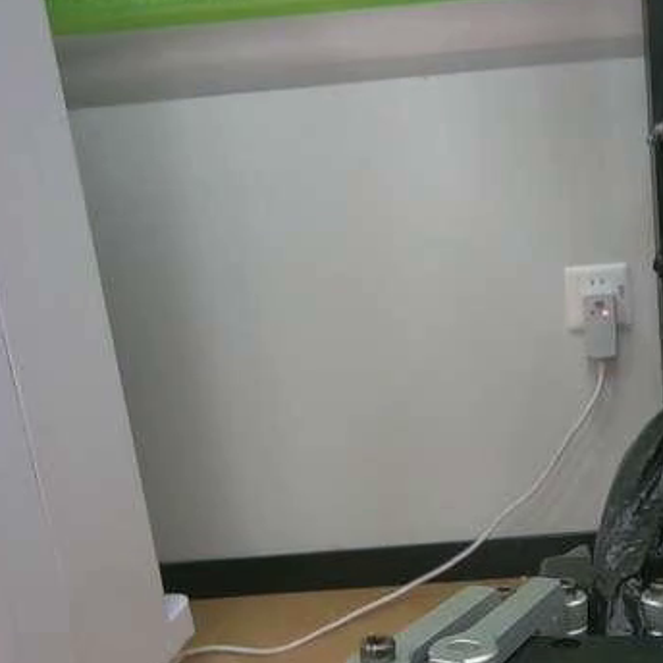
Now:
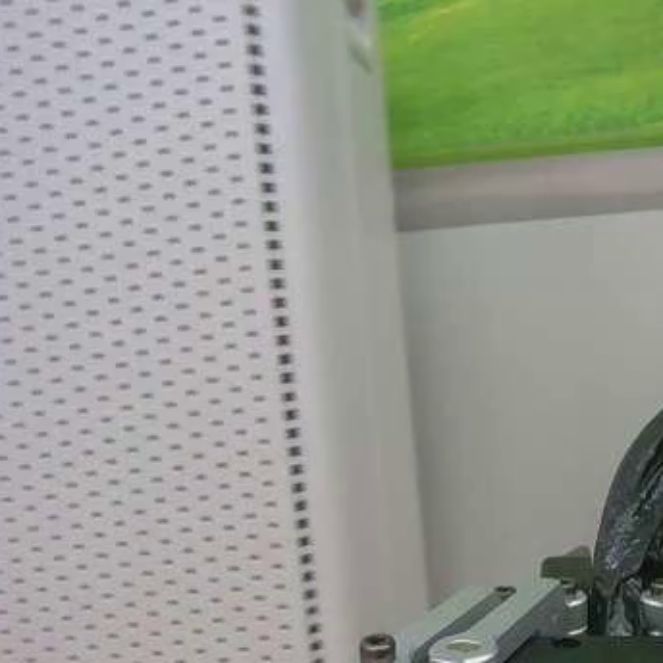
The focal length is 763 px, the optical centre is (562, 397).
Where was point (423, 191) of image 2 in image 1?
[156, 55]
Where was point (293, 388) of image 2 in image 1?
out of view
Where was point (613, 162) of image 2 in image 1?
[367, 22]
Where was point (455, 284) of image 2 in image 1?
[202, 162]
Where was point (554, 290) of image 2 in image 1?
[310, 167]
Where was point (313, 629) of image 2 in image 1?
out of view
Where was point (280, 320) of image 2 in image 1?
out of view
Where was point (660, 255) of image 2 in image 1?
[423, 128]
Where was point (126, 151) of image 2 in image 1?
out of view
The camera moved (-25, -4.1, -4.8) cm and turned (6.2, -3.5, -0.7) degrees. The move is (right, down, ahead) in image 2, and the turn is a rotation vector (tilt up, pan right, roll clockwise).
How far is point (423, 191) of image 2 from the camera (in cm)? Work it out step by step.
Match in image 1: (156, 55)
Lens distortion: small
Corrected for the turn = (156, 55) rotated by (-6.2, 3.5, 0.7) degrees = (232, 154)
Disparity in x = 232 - 423 = -191 px
Pixels from centre = 232 - 562 = -330 px
Depth = (focal length * move right - pixels from centre * move ahead) / disparity = (763 * (-25) - (-330) * (-4.8)) / (-191) = (-19075 - 1584) / (-191) = -20659 / (-191) = 108.2 cm
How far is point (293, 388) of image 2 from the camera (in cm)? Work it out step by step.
Match in image 1: out of view, so can't triangulate
Depth ≈ 56.8 cm
